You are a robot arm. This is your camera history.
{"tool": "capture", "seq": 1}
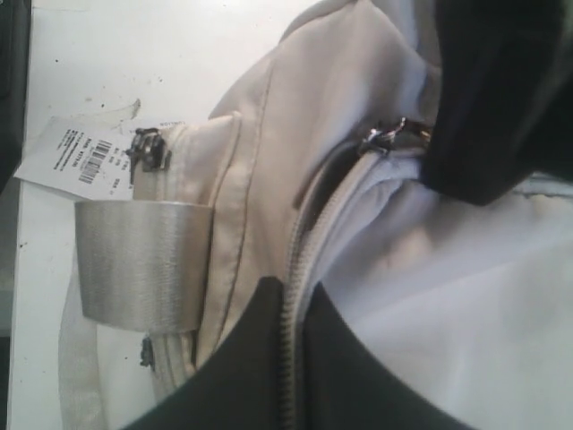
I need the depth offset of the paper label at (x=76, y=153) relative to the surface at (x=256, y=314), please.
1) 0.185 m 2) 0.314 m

1) 0.185 m

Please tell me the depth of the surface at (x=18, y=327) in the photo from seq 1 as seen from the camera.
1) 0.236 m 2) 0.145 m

1) 0.236 m

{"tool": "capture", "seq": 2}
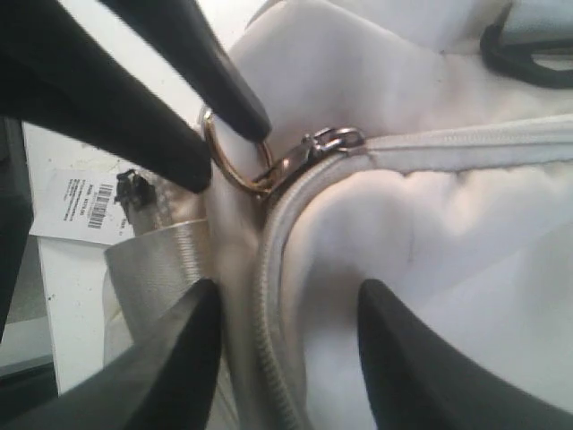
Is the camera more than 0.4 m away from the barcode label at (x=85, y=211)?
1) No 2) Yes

1) No

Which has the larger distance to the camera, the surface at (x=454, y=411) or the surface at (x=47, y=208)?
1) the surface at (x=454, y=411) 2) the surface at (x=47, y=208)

2) the surface at (x=47, y=208)

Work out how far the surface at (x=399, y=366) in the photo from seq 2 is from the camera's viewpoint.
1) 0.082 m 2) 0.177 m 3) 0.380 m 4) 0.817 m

1) 0.082 m

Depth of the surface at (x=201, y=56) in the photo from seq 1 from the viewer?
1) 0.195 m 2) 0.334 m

2) 0.334 m

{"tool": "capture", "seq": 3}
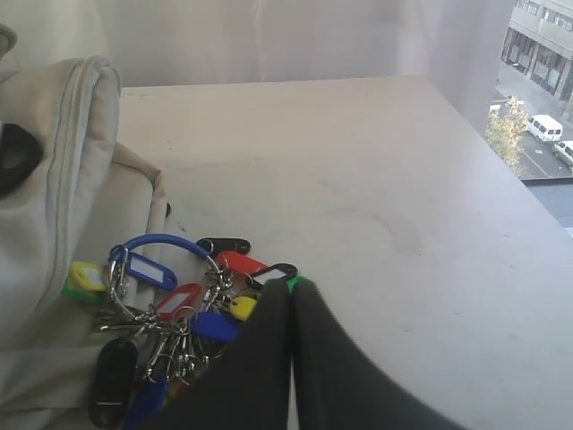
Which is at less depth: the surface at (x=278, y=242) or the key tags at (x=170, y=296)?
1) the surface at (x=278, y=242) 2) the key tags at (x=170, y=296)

2) the key tags at (x=170, y=296)

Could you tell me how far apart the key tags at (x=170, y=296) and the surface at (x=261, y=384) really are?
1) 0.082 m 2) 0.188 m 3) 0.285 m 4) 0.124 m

3) 0.285 m

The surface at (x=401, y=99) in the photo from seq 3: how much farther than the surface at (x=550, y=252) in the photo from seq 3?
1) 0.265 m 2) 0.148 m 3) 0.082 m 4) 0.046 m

1) 0.265 m

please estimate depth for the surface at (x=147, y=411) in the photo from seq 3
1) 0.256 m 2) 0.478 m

1) 0.256 m

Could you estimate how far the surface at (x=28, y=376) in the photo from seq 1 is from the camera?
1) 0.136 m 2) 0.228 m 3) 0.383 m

2) 0.228 m

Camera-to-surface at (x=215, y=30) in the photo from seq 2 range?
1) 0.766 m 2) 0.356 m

2) 0.356 m

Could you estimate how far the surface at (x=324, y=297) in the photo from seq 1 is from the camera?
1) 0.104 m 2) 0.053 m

1) 0.104 m

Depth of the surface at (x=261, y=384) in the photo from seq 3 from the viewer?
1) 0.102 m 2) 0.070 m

2) 0.070 m

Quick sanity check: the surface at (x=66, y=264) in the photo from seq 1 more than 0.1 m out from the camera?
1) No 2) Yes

2) Yes

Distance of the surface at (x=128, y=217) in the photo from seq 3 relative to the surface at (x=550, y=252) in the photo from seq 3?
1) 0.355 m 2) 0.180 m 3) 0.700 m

1) 0.355 m

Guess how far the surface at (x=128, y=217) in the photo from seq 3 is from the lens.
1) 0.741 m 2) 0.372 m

2) 0.372 m

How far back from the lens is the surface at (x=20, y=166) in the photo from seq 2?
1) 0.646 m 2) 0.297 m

2) 0.297 m

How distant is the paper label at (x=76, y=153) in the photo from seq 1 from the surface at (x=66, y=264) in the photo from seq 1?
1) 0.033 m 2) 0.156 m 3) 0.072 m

3) 0.072 m

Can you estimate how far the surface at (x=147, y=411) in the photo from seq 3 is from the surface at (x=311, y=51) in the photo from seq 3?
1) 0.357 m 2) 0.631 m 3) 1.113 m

2) 0.631 m

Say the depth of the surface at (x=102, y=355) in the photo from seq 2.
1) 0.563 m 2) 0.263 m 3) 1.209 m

2) 0.263 m

